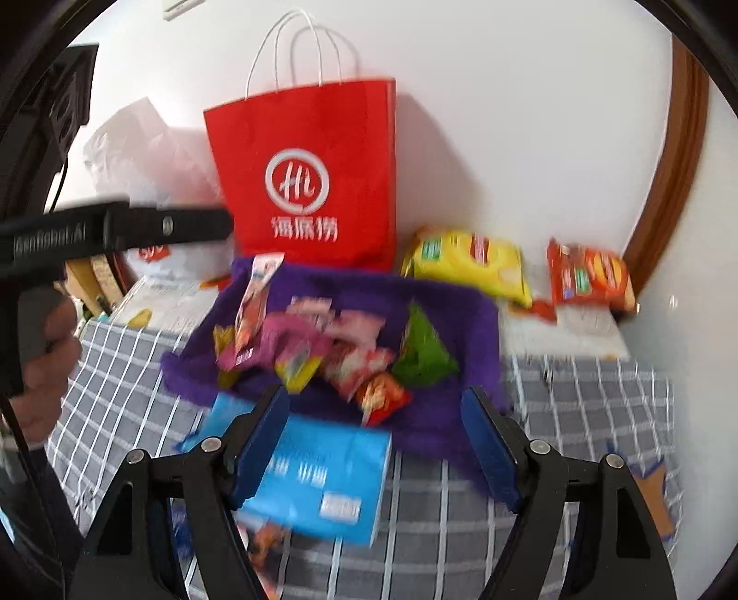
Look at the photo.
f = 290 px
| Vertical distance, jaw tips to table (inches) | 5 |
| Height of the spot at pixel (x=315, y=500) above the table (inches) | 2 |
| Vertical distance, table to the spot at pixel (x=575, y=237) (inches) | 2 |
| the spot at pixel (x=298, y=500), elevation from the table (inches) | 2 |
